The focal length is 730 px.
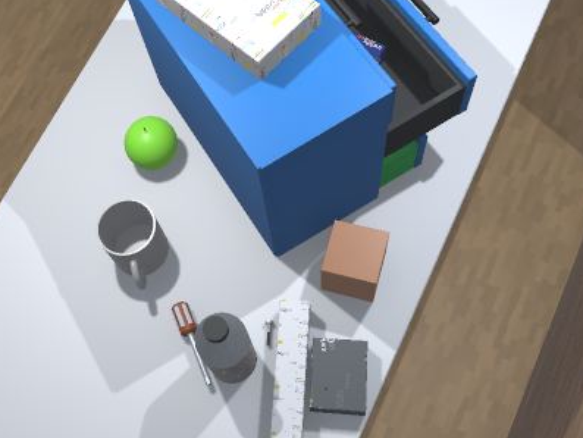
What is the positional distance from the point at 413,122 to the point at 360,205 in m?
0.159

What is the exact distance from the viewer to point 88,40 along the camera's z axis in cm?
207.8

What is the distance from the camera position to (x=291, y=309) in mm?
983

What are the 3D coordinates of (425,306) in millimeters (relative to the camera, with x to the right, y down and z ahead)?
(301, 201, 1721)

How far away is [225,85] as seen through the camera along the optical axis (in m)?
0.849

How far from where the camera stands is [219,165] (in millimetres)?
1067

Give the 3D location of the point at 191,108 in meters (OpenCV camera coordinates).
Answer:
(-0.139, -0.153, 1.008)

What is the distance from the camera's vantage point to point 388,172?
1057 mm

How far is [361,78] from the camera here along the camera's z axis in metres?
0.842

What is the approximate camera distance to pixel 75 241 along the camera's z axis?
42.64 inches

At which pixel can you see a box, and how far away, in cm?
[338, 377], 95.3 cm

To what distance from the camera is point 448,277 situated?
5.728ft

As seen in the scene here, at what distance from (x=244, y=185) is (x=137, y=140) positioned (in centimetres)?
21.0
